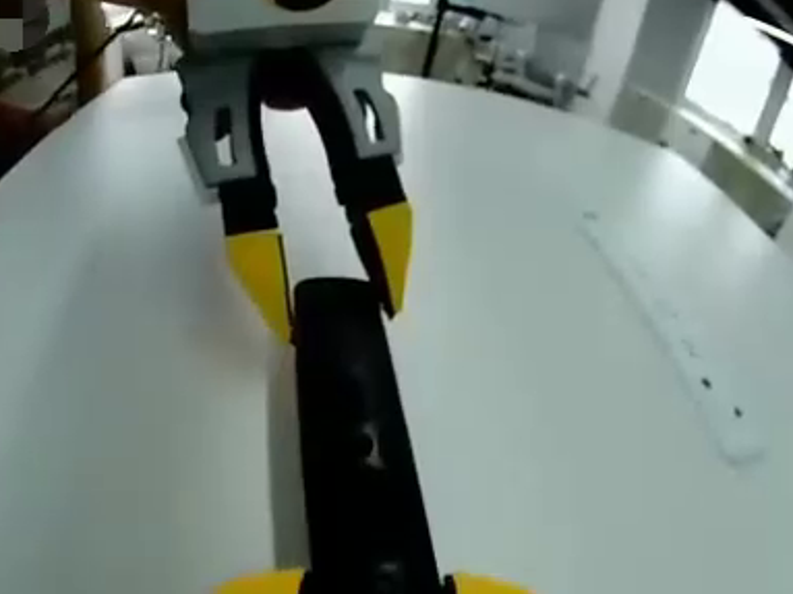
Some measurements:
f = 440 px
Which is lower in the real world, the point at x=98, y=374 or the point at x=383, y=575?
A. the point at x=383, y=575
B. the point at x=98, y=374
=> B. the point at x=98, y=374
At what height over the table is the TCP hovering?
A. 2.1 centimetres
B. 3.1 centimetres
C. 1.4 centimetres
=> B. 3.1 centimetres
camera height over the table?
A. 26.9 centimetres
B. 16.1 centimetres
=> B. 16.1 centimetres
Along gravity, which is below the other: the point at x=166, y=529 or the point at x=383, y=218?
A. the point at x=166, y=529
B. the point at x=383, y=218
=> A. the point at x=166, y=529
